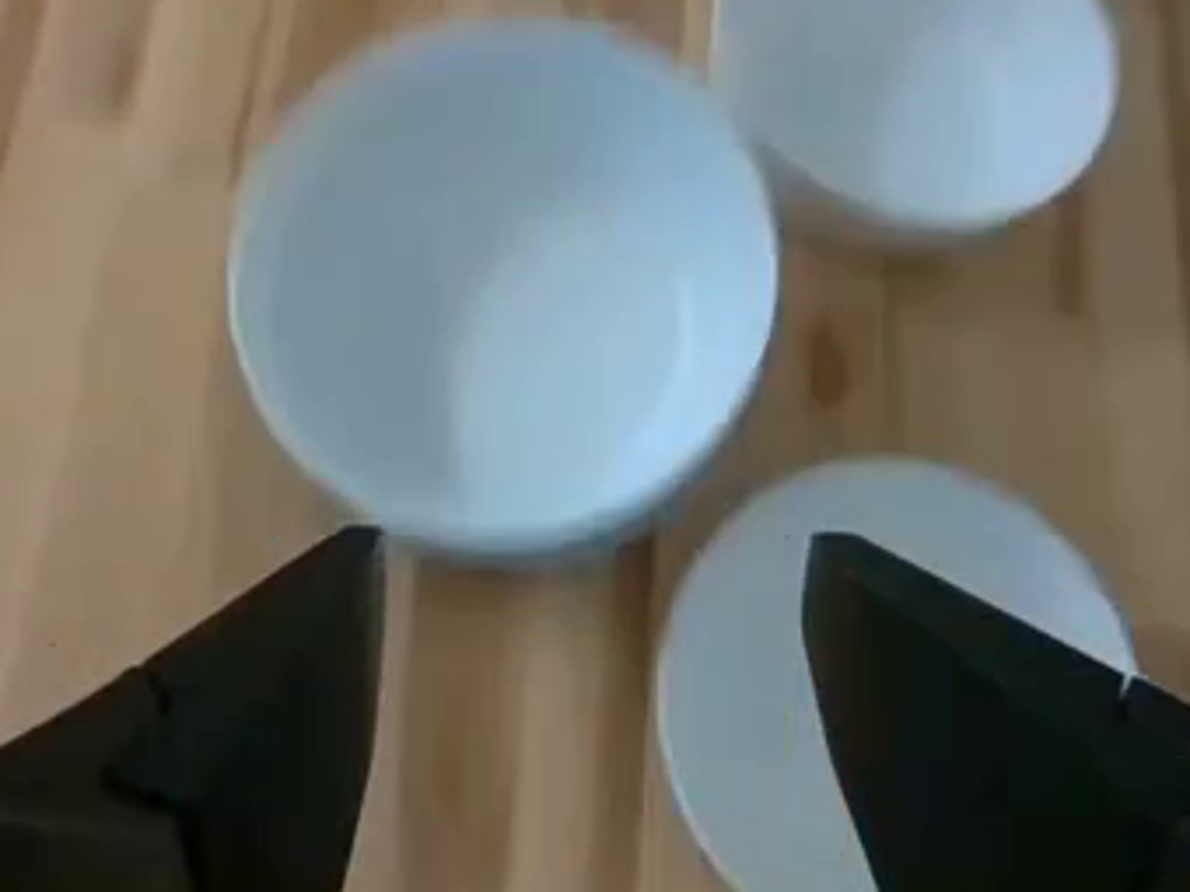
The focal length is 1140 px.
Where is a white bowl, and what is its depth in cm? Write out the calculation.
Pixel: (911, 26)
Endpoints: (715, 54), (1114, 54)
Span in pixels = 1114 - 715 = 399 px
Actual span ≈ 15.8 cm
Depth = focal length · actual span / span in pixels = 1140 · 15.8 / 399 = 45.1 cm
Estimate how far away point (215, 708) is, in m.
0.069
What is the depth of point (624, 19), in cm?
49.1
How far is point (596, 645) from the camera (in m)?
0.409
